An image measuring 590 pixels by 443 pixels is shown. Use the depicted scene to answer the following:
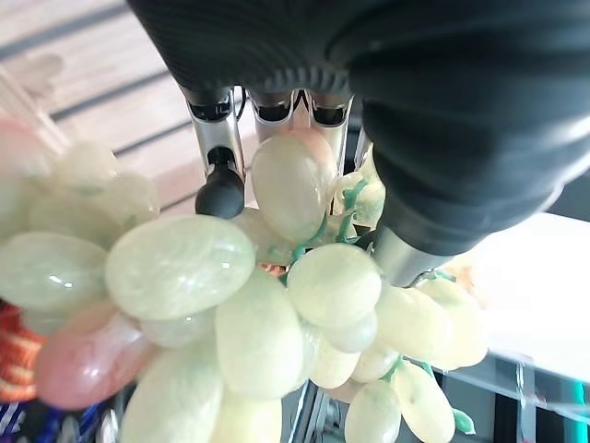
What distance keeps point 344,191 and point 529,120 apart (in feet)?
0.255

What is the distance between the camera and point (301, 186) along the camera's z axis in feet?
0.332

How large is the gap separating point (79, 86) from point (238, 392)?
410 mm

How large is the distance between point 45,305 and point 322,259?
86 millimetres

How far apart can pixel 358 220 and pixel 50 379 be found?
11.2 cm

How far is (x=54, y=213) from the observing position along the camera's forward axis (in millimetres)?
99

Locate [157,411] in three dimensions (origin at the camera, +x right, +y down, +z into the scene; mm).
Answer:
(-42, 50, 84)

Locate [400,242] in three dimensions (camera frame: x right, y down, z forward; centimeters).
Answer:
(2.8, 0.1, 8.2)

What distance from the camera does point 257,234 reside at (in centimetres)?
10.6

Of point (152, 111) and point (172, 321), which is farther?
point (152, 111)

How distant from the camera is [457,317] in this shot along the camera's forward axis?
4.39 inches

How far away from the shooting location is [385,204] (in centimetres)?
7.7

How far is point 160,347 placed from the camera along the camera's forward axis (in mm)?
95

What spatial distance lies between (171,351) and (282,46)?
91mm

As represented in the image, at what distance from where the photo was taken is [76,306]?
0.299ft

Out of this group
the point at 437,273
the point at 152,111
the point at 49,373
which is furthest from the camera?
the point at 152,111

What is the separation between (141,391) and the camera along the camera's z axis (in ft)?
0.292

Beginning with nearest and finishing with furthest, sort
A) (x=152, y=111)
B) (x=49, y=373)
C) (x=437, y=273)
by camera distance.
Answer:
(x=49, y=373), (x=437, y=273), (x=152, y=111)

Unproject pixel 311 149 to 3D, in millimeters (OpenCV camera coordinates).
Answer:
(4, -32, 105)

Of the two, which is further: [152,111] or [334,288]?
[152,111]

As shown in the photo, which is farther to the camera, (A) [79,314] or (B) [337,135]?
(B) [337,135]

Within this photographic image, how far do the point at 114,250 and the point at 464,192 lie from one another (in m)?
0.091

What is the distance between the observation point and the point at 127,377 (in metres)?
0.090
